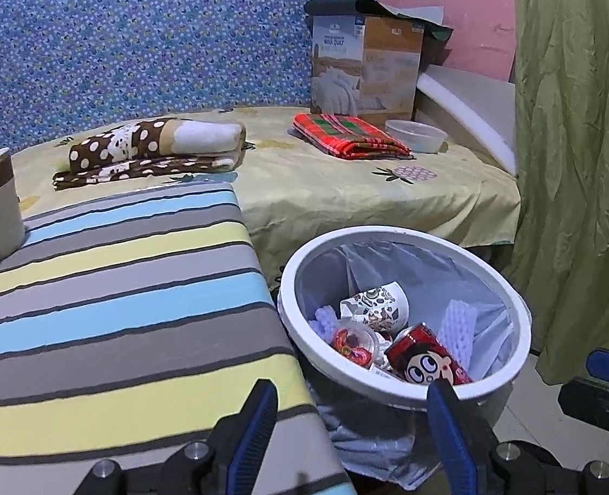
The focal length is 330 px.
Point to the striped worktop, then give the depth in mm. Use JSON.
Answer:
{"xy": [85, 317], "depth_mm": 246}

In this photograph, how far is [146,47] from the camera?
110.9 cm

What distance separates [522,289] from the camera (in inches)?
34.15

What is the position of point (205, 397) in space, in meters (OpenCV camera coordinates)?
(-0.067, 0.094, 0.195)

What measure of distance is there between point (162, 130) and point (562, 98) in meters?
1.097

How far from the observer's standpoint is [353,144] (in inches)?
34.39

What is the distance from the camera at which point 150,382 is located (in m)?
0.201

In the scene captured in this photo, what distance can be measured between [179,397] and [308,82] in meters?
1.566

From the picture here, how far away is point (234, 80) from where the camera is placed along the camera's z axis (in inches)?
53.20

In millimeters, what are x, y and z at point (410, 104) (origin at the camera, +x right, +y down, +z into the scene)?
(423, -624, 1286)

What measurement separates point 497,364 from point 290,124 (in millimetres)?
1166

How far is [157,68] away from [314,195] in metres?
1.072

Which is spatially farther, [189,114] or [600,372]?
[189,114]

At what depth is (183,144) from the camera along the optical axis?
2.407 ft

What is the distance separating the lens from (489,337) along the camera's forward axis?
0.298 metres

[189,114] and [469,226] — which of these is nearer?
[469,226]

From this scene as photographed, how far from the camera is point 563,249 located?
0.752m

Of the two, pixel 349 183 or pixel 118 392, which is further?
pixel 349 183
